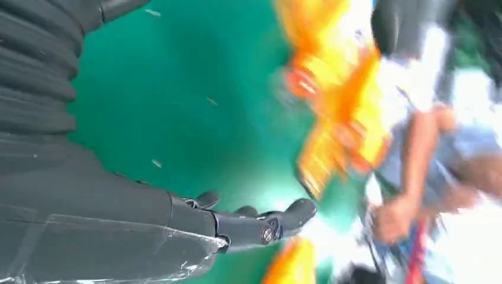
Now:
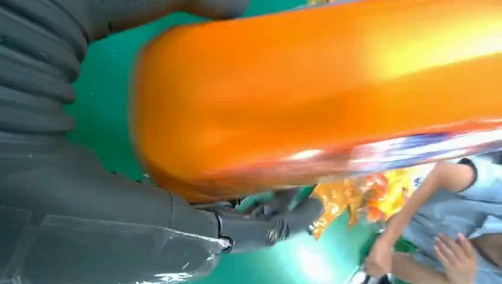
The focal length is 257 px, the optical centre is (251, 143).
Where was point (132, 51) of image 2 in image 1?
[123, 45]
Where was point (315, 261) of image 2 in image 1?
[322, 222]
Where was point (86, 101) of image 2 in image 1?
[90, 103]
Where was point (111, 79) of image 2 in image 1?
[109, 77]
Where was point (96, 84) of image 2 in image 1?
[96, 84]
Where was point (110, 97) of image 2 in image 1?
[112, 95]
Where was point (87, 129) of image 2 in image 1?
[97, 131]
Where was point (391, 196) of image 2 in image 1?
[373, 145]
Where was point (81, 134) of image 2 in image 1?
[93, 137]
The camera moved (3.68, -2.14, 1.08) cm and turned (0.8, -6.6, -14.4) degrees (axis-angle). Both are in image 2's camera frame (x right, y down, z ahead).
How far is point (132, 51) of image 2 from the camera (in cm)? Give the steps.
In image 1: (123, 45)
Lens distortion: small
With the camera's turn undone = (123, 45) rotated by (-0.8, 6.6, 14.4) degrees = (184, 29)
Shift in x = 184 - 132 = 52 px
Pixels from centre = 184 - 251 = -67 px
Depth = (focal length · move right - pixels from centre · move ahead) / shift = (257 · 3.68 - (-67) · 1.08) / 52 = (945.76 - (-72.36)) / 52 = 1018.12 / 52 = 19.6 cm
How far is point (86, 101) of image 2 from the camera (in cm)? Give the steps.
In image 1: (90, 103)
Lens distortion: small
With the camera's turn undone = (90, 103) rotated by (-0.8, 6.6, 14.4) degrees = (142, 76)
Shift in x = 142 - 86 = 56 px
Pixels from centre = 142 - 251 = -109 px
Depth = (focal length · move right - pixels from centre · move ahead) / shift = (257 · 3.68 - (-109) · 1.08) / 56 = (945.76 - (-117.72)) / 56 = 1063.48 / 56 = 19.0 cm
